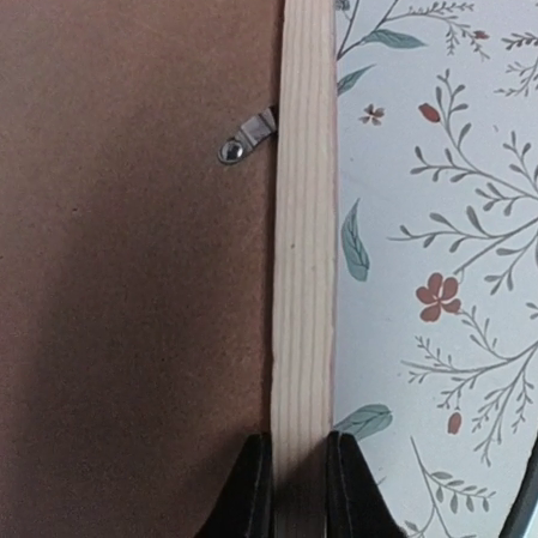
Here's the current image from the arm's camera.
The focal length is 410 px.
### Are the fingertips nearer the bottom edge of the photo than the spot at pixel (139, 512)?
no

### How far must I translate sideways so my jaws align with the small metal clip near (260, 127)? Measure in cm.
left: 1.5 cm

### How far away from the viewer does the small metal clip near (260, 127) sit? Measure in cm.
15.0 cm

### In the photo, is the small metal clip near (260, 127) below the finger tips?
no

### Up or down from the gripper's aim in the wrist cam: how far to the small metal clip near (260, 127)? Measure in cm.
up: 6.3 cm

